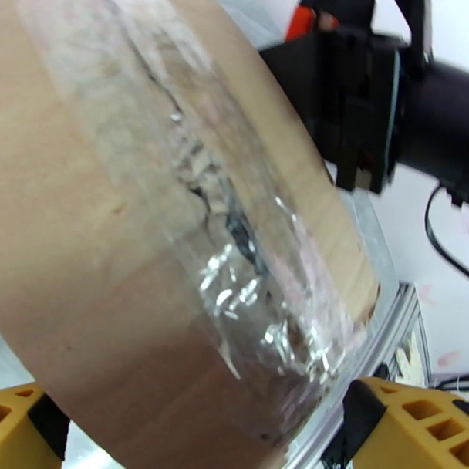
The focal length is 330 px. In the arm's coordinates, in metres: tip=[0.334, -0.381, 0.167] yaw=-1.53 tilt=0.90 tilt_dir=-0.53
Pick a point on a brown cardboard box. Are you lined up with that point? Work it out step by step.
Brown cardboard box: at (64, 258)
Going straight down, the gripper lands at: (218, 401)
Gap right in the picture ≈ -0.048 m
Gap up in the picture ≈ 0.037 m
Picture right, in the arm's axes = (cos(yaw), sin(yaw)) = (cos(-1.53), sin(-1.53)) = (0.041, -0.999)
Picture up, in the arm's axes = (-sin(yaw), cos(yaw)) = (0.999, 0.041)
Move = gap right × picture right + gap up × picture up = -0.048 × (0.041, -0.999) + 0.037 × (0.999, 0.041) = (0.035, 0.049) m
Target = tip + move = (0.334, -0.381) + (0.035, 0.049) = (0.369, -0.332) m
Length of the move = √(0.035² + 0.049²) = 0.060 m
Lined up (within 0.02 m)? 0.060 ≥ 0.02, so no
